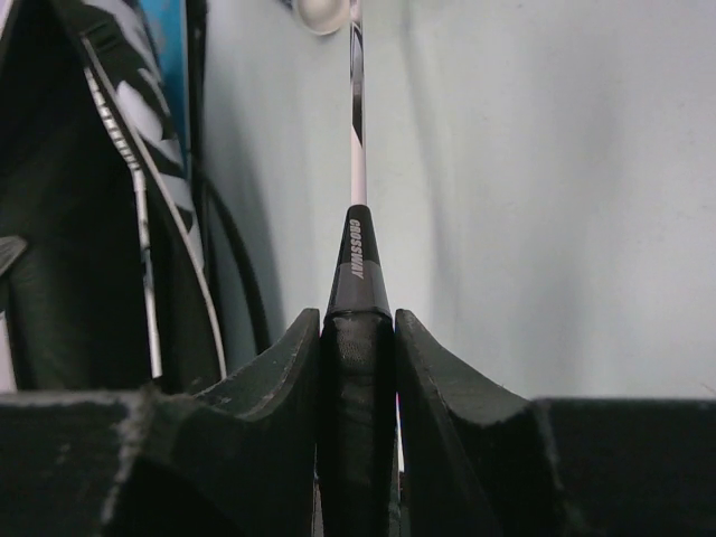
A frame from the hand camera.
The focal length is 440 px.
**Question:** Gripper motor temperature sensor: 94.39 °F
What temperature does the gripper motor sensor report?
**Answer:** 94.39 °F

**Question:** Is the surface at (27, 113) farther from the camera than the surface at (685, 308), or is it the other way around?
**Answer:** The surface at (27, 113).

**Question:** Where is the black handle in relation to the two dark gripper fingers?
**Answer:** Between the two fingers

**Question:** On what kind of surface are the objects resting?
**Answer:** A plain, pale grey surface

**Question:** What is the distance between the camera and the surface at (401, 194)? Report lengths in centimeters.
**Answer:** About 35.8 cm.

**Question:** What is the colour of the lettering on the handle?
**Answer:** The lettering on the handle is light grey.

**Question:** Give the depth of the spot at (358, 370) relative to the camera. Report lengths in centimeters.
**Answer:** About 12.1 cm.

